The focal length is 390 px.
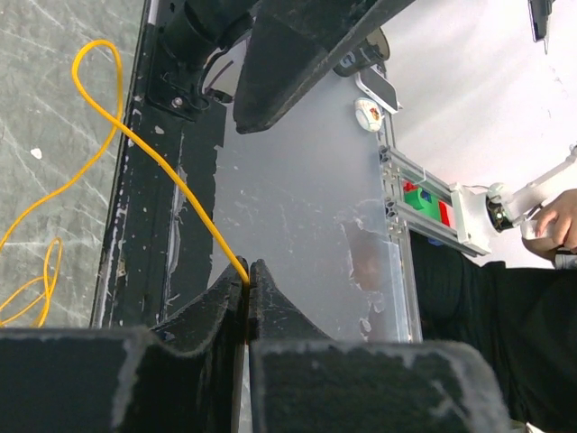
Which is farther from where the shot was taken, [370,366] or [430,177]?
[430,177]

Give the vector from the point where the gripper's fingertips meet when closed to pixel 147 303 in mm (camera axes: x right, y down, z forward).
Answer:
(-126, 68, 231)

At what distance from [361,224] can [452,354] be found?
2.163 ft

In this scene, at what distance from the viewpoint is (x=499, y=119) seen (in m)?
1.61

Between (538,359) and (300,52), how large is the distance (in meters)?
1.01

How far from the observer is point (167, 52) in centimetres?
47.1

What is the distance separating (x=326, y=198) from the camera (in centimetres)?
63.3

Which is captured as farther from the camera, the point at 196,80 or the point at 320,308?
the point at 320,308

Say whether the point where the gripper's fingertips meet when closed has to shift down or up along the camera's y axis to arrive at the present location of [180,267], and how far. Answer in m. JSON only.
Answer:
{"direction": "down", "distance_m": 0.036}

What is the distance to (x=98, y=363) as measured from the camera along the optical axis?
0.03 meters

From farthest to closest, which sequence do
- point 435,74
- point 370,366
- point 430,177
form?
1. point 435,74
2. point 430,177
3. point 370,366

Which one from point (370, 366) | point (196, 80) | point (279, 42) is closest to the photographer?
point (370, 366)

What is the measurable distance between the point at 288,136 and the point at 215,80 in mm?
153

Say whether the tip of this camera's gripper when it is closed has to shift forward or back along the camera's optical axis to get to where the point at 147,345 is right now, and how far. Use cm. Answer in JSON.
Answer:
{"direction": "back", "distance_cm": 11.2}

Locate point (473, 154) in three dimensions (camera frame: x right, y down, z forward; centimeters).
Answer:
(87.1, -29.1, 188.1)

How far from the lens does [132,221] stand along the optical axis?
393 millimetres

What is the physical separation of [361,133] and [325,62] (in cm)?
68.2

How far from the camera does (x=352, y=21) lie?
0.11m

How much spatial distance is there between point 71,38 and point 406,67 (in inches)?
41.74

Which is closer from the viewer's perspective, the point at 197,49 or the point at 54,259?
the point at 54,259

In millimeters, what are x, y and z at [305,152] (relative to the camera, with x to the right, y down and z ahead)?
(26, -103, 628)

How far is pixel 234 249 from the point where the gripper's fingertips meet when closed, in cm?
32.9

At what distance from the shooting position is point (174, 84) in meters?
0.46

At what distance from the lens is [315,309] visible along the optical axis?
0.55 meters

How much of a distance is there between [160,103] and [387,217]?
474 millimetres

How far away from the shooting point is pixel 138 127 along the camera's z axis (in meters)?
0.43

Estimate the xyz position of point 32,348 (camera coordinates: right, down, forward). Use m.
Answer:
(-0.022, 0.011, 0.032)
